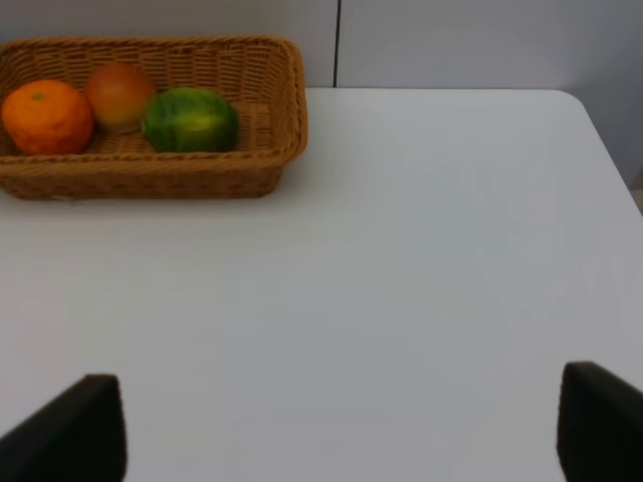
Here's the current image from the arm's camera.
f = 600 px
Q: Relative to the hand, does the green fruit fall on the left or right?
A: Left
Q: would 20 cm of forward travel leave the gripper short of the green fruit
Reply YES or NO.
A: YES
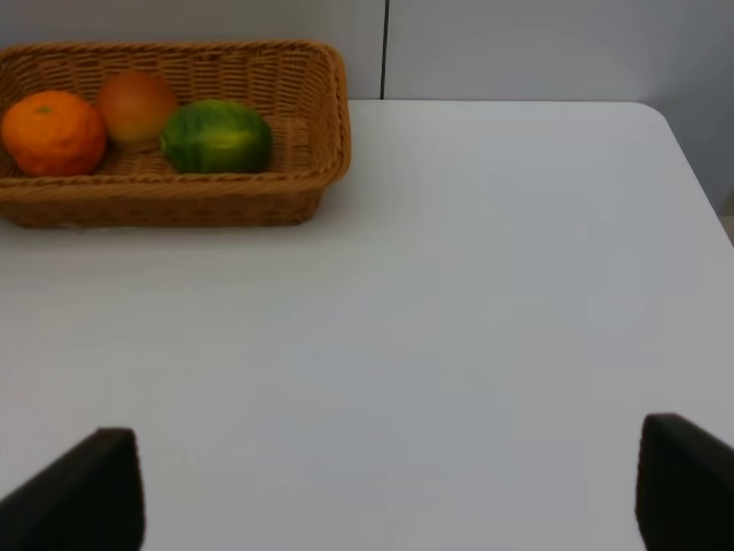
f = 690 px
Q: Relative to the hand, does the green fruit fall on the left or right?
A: Left
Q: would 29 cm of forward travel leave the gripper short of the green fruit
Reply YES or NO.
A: YES
